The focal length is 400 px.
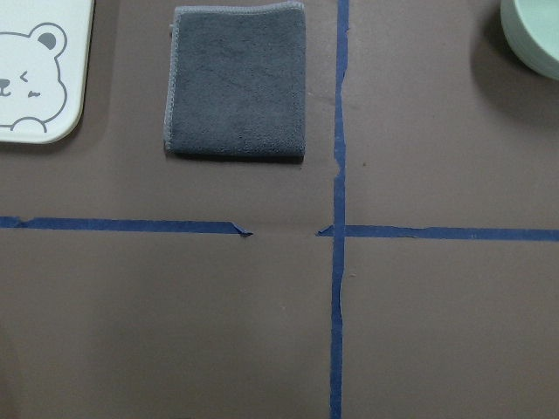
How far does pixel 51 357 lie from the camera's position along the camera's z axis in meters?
0.332

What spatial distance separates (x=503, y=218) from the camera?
34.5 cm

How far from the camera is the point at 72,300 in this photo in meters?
0.336

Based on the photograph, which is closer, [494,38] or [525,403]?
[525,403]

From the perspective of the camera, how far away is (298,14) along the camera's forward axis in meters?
0.343

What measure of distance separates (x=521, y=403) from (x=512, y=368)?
0.096 ft

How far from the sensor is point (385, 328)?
33.6 cm

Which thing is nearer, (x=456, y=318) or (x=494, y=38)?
(x=456, y=318)

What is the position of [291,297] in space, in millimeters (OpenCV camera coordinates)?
(9, 75, 338)

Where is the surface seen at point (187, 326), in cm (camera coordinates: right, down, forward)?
(-7.7, 9.8, 33.5)

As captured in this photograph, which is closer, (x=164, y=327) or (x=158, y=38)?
(x=164, y=327)

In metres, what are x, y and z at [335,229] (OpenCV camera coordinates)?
(0.047, 0.018, 0.343)

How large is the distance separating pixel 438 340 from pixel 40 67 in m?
0.413

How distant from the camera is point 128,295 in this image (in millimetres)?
337

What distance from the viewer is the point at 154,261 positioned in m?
0.339

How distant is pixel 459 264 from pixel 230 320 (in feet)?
0.653

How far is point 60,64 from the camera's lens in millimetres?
352

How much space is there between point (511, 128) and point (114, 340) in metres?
0.383

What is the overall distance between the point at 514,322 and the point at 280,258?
202mm

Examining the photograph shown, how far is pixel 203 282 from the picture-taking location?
1.109 ft
